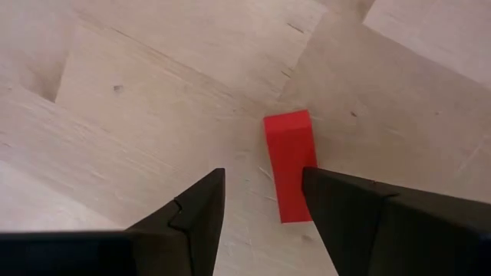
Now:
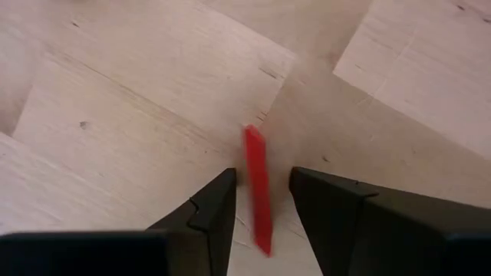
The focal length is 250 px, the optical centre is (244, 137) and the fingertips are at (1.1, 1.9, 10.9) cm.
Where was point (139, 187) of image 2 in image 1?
[172, 146]
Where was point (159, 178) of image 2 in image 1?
[190, 137]
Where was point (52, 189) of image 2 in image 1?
[93, 151]
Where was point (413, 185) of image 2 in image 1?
[446, 140]
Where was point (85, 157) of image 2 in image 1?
[121, 119]
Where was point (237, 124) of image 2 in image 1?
[263, 80]
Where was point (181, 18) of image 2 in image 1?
out of view
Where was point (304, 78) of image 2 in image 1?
[332, 31]
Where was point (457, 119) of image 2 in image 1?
out of view
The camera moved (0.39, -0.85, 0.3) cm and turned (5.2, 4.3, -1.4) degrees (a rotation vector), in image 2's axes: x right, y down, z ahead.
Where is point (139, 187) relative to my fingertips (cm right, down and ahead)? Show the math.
Same point in image 1: (172, 146)
Lens distortion: small
Without the rotation = (172, 146) rotated by (-5.2, -4.3, 1.4) degrees = (150, 167)
Parallax in y = 167 − 187 = -20 px
Pixels from centre = 167 − 137 = 30 px
Depth = (focal length × move down − pixels from centre × move ahead) / parallax = (250 × (-0.85) − 30 × 0.3) / (-20) = (-212.5 − 9) / (-20) = -221.5 / (-20) = 11.1 cm
Right of the camera = (x − centre x) × depth / focal length = (139 − 244) × 11.1 / 250 = -4.7 cm
Down from the camera = (y − centre y) × depth / focal length = (187 − 137) × 11.1 / 250 = 2.2 cm
Offset = (right, down, depth) − fingertips = (-4.7, 2.2, 11.1) − (1.1, 1.9, 10.9) = (-5.8, 0.3, 0.2) cm
Between the fingers? no
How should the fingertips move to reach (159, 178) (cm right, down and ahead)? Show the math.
Same point in image 1: (190, 137)
Lens distortion: small
Without the rotation = (190, 137) rotated by (-5.2, -4.3, 1.4) degrees = (169, 158)
Parallax in y = 158 − 178 = -20 px
Pixels from centre = 158 − 137 = 21 px
Depth = (focal length × move down − pixels from centre × move ahead) / parallax = (250 × (-0.85) − 21 × 0.3) / (-20) = (-212.5 − 6.3) / (-20) = -218.8 / (-20) = 10.9 cm
Right of the camera = (x − centre x) × depth / focal length = (159 − 244) × 10.9 / 250 = -3.7 cm
Down from the camera = (y − centre y) × depth / focal length = (178 − 137) × 10.9 / 250 = 1.8 cm
Offset = (right, down, depth) − fingertips = (-3.7, 1.8, 10.9) − (1.1, 1.9, 10.9) = (-4.8, -0.1, 0.0) cm
Between the fingers? maybe
